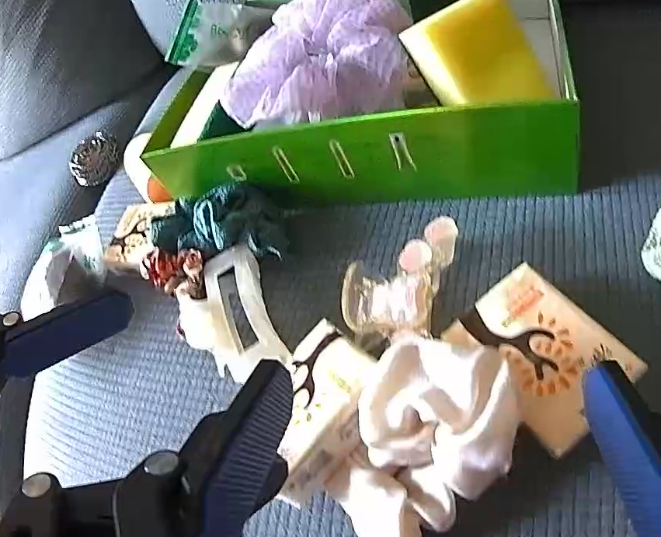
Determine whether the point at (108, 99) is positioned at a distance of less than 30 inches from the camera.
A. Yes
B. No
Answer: A
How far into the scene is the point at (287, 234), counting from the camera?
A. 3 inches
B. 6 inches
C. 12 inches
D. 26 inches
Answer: C
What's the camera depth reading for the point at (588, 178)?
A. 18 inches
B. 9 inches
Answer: B
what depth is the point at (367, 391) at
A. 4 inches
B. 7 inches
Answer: B
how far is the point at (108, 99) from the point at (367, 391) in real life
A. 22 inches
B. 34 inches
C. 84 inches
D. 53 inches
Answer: A
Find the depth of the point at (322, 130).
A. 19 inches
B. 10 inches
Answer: B
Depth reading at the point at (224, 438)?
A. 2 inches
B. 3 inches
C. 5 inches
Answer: B
